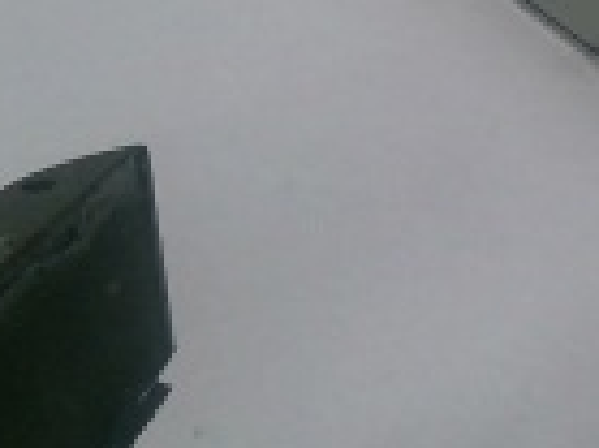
Operator: Guess how far the point at (x=502, y=226) is from the lens. (in cm)
Robot: ~17.4 cm
Operator: what is distance of the point at (x=437, y=389) to the camera
(in cm)
Robot: ~14.8 cm
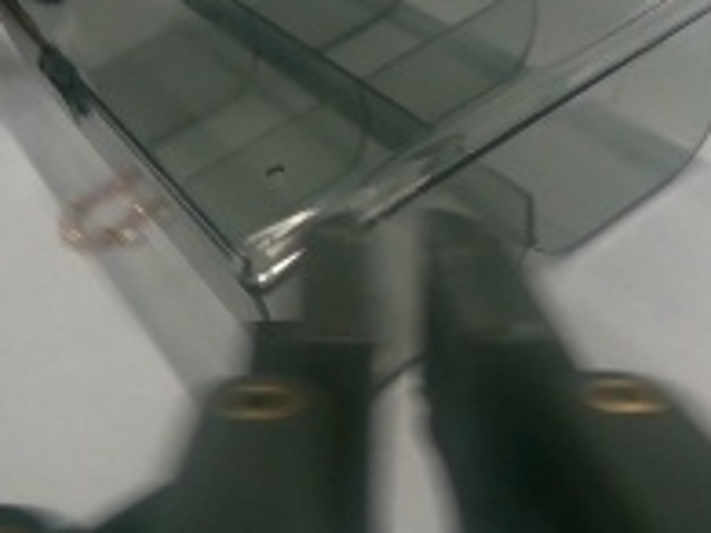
Operator: Guess how far the point at (x=41, y=177) is from the lens. (in cm)
Robot: ~24.6 cm
Operator: what is distance of the point at (x=698, y=304) to the camera
(in cm)
Robot: ~17.4 cm
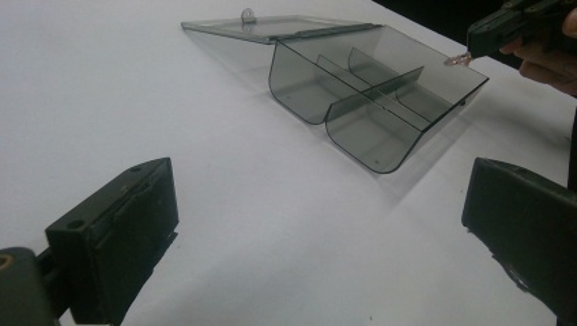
Operator: Guess how far the point at (x=82, y=184) is from the lens. (in cm)
Robot: ~13.8 cm
Operator: what is distance of the point at (x=120, y=270) to the camera
(in cm)
Robot: ~6.3 cm
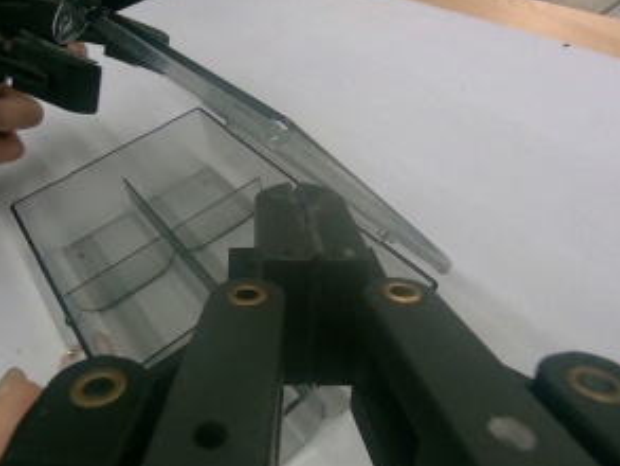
Operator: Guess how far the point at (x=511, y=185) is from the lens. (in cm)
Robot: ~27.6 cm
Operator: what is distance of the point at (x=92, y=278) to the camera
(in cm)
Robot: ~24.4 cm
